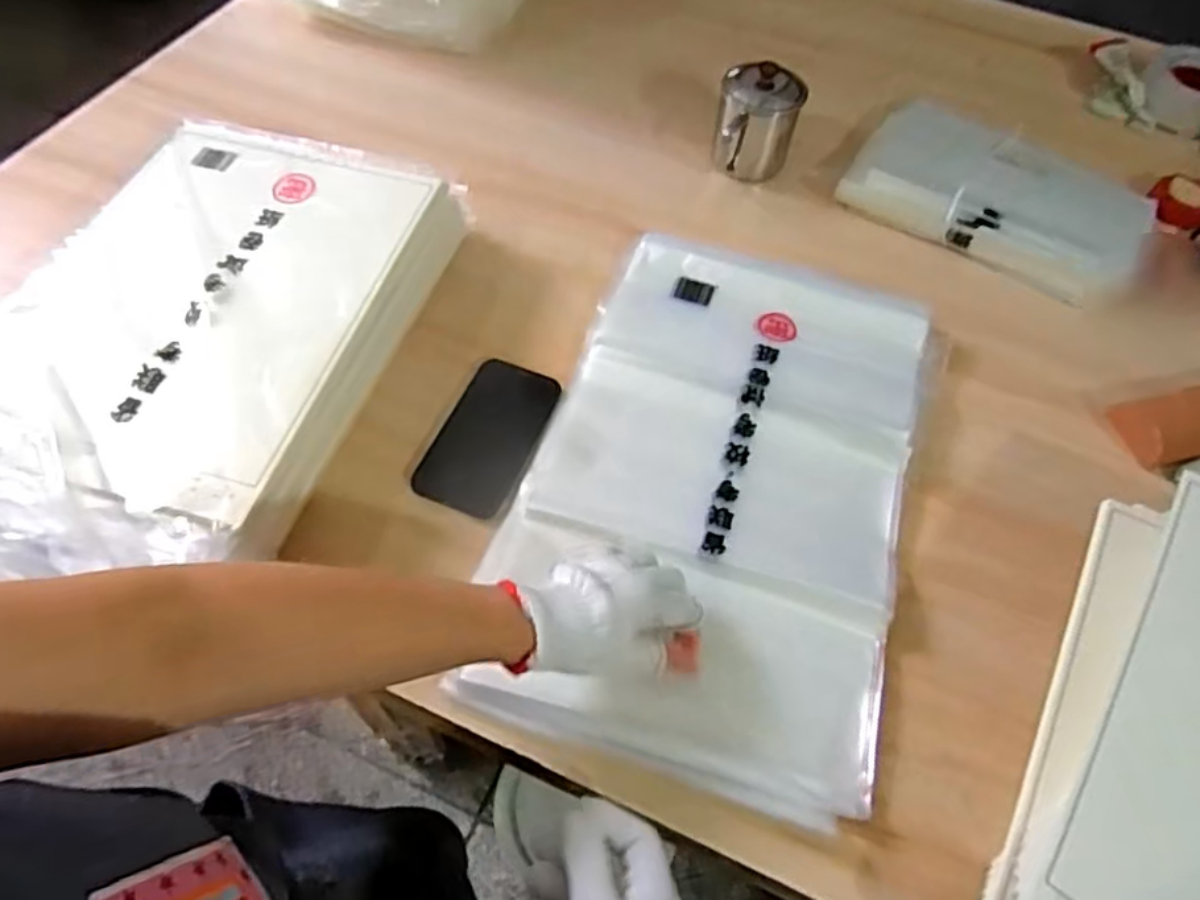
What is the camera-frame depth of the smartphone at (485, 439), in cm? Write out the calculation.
Opposite edges: (522, 366), (450, 508)
Actual span across the line of sight: about 13.7 cm
Span in pixels = sqrt((522 - 450)^2 + (508 - 366)^2) = 159 px
Focal length: about 790 px
Depth = focal length * actual span / span in pixels = 790 * 13.7 / 159 = 68.1 cm
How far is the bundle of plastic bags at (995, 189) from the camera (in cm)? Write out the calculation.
Opposite edges: (860, 146), (1141, 264)
Actual span across the line of sight: about 32.8 cm
Span in pixels = sqrt((1141 - 860)^2 + (264 - 146)^2) = 305 px
Depth = focal length * actual span / span in pixels = 790 * 32.8 / 305 = 85.0 cm
